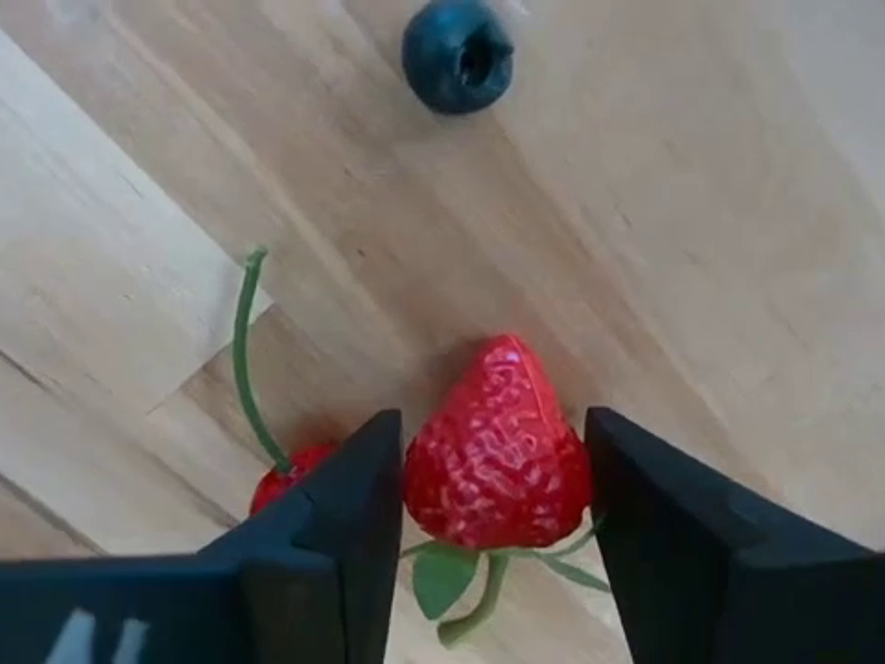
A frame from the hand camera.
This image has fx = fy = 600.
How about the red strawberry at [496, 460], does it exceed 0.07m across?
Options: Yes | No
No
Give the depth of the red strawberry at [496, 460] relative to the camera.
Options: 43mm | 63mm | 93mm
93mm
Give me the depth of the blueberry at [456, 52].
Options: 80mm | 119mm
80mm
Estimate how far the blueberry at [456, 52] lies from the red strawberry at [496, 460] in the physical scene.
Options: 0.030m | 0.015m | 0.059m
0.059m
